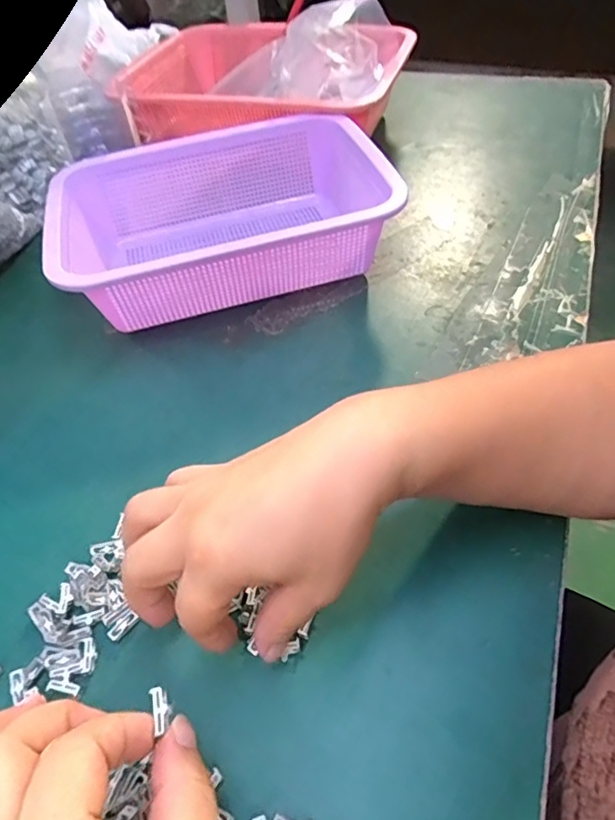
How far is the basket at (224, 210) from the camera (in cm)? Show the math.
Opposite edges: (41, 263), (399, 174)
Real span ≈ 31.3 cm
Apparent span = √((399 − 41)² + (263 − 174)²) = 369 px
Focal length ≈ 540 px
Depth = focal length × real span / apparent span = 540 × 31.3 / 369 = 45.8 cm
